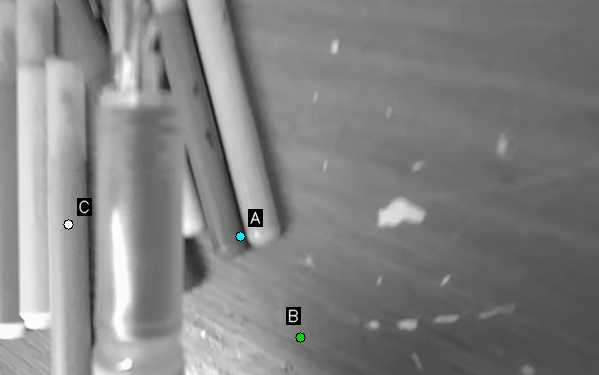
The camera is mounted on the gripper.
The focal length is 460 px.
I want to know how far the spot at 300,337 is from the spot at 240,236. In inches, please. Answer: 1.3
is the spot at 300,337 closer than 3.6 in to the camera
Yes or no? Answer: No.
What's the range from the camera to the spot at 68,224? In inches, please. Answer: 6.1
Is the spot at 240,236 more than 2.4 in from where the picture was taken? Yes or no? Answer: Yes.
